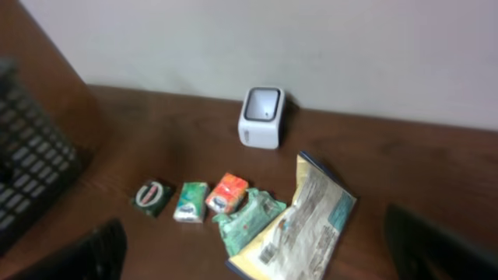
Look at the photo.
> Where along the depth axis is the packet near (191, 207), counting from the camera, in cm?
46.3 cm.
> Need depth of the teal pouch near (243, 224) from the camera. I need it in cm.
41.0 cm.
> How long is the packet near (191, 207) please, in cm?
7.6 cm.
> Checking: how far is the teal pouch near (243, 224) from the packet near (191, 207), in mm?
110 mm.
